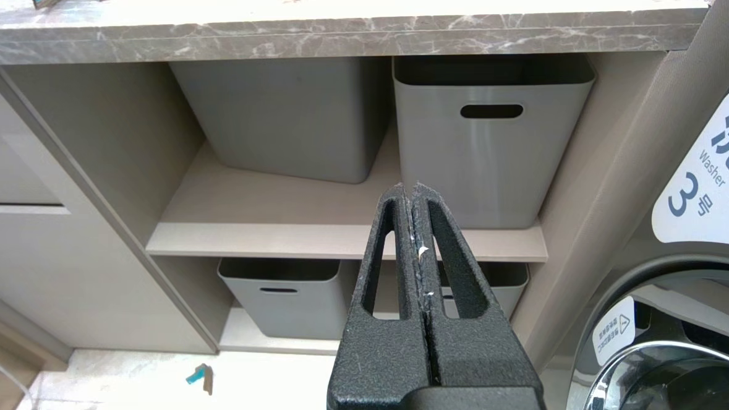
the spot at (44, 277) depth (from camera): 81.0 centimeters.
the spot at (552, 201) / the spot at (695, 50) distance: 32.3 centimeters.
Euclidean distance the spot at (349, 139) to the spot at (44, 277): 66.8 centimeters.
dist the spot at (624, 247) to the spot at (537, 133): 18.3 centimeters.
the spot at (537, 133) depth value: 54.2 centimeters.
